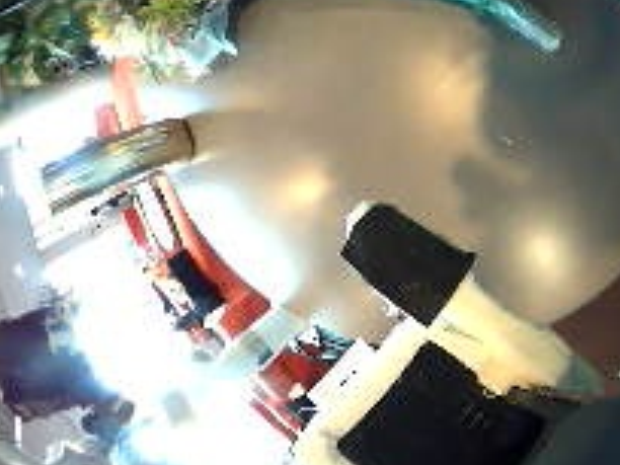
Work out how far the spot at pixel x=460, y=62 is from the spot at pixel x=393, y=28. (in millimetres) Return JSON. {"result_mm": 56}
What is the distance between the camera and the spot at pixel x=363, y=25, in millimetres? Return JSON. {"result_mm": 142}
Depth-wise, the spot at pixel x=384, y=113 or the spot at pixel x=308, y=272: which comes first? Return JSON. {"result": "spot at pixel x=384, y=113"}
distance from camera to the spot at pixel x=393, y=28, in millimetres? Return JSON. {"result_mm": 130}
Tell me the distance from the camera to the spot at pixel x=472, y=150. (in millimetres) Return JSON. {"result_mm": 142}
Pick the nearer of the spot at pixel x=460, y=62 and the spot at pixel x=366, y=41. Return JSON. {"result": "spot at pixel x=460, y=62"}
